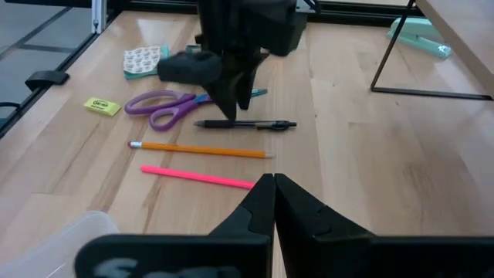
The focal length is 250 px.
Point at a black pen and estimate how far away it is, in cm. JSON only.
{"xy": [280, 126], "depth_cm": 34.2}
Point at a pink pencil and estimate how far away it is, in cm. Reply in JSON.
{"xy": [150, 169], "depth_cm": 29.6}
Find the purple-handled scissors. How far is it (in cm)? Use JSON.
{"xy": [187, 101], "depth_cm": 36.5}
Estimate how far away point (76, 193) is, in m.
0.277
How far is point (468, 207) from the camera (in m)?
0.276
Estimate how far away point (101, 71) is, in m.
0.420
